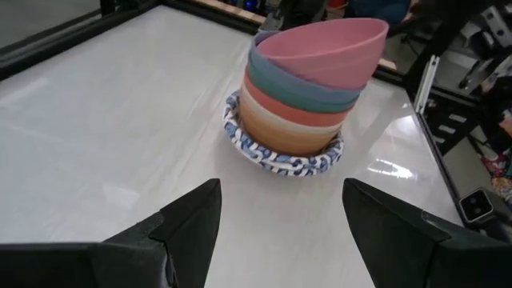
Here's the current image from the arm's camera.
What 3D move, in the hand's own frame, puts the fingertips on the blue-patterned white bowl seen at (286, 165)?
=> 24 mm to the right, then 76 mm down, then 199 mm forward.
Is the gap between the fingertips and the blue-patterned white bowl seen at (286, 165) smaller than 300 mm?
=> Yep.
